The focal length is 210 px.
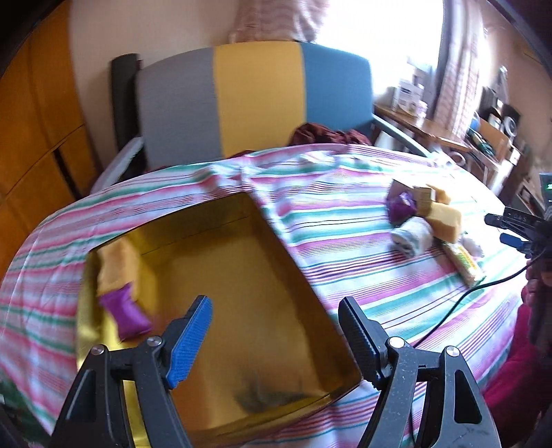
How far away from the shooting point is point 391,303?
0.232m

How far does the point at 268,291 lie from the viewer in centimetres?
25.1

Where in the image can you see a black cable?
(458, 303)

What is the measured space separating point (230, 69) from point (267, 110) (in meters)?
0.253

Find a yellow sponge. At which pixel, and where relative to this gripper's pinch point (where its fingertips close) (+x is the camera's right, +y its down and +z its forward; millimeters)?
[117,265], offset (-202, -3, 88)

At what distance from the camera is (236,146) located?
0.865m

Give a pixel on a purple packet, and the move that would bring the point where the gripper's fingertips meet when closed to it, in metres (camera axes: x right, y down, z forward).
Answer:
[126,315], offset (-0.172, 0.052, 0.061)

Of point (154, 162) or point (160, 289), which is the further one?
point (154, 162)

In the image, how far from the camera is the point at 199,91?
2.242ft

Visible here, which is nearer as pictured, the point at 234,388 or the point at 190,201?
the point at 234,388

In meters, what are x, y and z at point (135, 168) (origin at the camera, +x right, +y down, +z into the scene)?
(-0.668, -0.348, 0.814)

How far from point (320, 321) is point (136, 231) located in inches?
10.49

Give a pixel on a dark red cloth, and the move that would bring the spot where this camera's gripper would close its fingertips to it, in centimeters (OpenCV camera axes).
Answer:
(324, 134), offset (16.5, -38.8, 49.9)

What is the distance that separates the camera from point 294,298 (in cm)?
24.2

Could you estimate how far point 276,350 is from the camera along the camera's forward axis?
204 mm

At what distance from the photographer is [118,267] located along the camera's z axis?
0.712 ft

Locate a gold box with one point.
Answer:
[221,221]

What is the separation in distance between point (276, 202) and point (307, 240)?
0.107m

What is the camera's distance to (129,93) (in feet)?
2.098

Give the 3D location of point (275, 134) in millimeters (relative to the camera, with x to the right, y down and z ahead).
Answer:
(5, -475, 860)

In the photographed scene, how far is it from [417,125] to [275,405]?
1.266 meters

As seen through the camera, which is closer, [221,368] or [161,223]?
[221,368]
